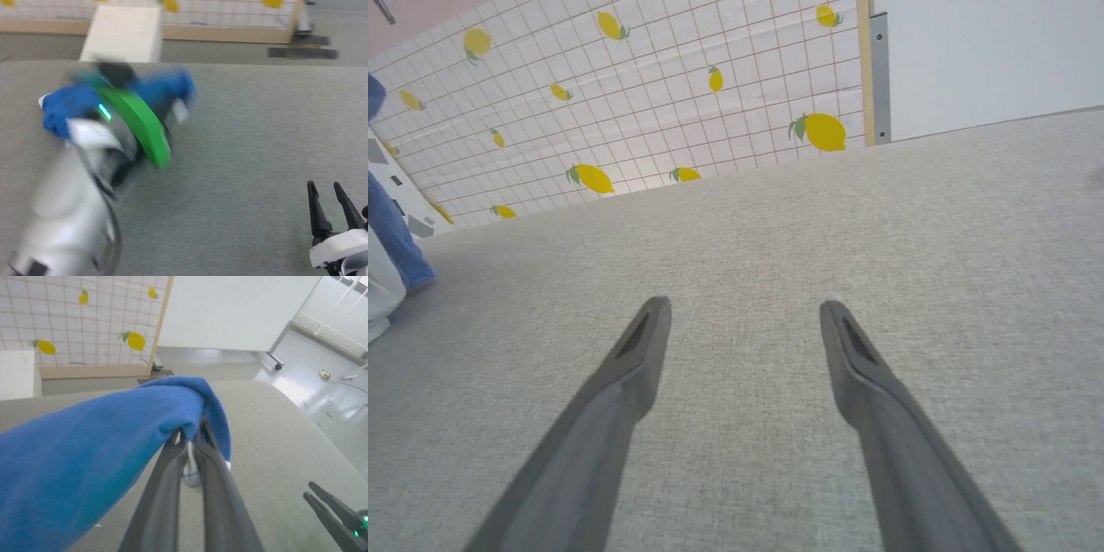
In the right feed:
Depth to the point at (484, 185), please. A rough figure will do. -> 103 cm
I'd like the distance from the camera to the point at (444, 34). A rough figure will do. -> 78 cm
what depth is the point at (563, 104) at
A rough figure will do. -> 85 cm
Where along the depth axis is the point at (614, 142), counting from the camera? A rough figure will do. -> 89 cm
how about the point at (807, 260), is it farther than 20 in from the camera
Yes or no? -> no
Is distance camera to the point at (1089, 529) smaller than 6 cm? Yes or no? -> no
